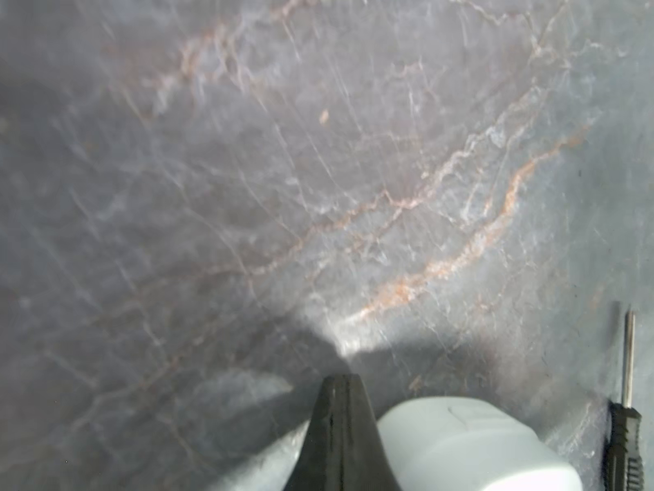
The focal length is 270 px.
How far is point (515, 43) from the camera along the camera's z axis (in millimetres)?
118

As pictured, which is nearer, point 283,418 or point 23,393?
point 23,393

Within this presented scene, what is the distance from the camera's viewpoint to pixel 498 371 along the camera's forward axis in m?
0.14

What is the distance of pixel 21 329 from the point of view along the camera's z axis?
0.07m

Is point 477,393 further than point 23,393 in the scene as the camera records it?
Yes

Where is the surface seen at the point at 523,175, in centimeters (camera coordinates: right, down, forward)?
(9.7, -3.2, 13.0)

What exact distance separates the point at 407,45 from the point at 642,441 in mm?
367

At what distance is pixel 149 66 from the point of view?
68 mm

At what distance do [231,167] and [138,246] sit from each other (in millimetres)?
30

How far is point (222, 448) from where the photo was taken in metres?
0.09

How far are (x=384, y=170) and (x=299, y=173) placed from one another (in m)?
0.03

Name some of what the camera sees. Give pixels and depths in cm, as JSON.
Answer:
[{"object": "slim black-handled screwdriver", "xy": [625, 438], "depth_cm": 19.0}]

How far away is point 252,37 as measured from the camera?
76 millimetres

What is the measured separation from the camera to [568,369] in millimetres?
168

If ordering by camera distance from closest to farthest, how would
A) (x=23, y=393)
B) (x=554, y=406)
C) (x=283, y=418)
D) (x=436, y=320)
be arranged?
1. (x=23, y=393)
2. (x=283, y=418)
3. (x=436, y=320)
4. (x=554, y=406)

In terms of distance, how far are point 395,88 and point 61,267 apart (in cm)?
10.8

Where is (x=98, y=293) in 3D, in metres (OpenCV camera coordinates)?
(-0.056, 0.011, 0.069)

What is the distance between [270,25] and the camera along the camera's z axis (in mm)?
78
